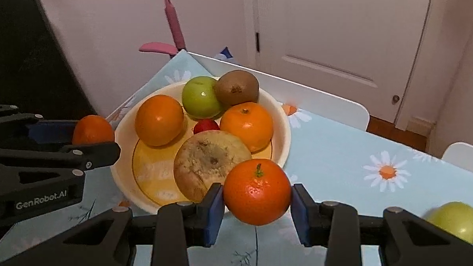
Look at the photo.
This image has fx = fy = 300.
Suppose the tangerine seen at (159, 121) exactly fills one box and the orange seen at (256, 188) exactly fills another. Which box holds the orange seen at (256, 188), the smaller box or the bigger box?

the smaller box

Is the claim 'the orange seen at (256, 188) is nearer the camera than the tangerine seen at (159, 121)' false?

no

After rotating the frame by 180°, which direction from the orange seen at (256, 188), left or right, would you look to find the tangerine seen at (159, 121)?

right

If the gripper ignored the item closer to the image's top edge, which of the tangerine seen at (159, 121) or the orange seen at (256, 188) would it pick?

the orange

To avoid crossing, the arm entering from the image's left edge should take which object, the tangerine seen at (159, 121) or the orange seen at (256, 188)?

the tangerine

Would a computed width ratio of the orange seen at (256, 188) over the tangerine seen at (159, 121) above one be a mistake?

yes

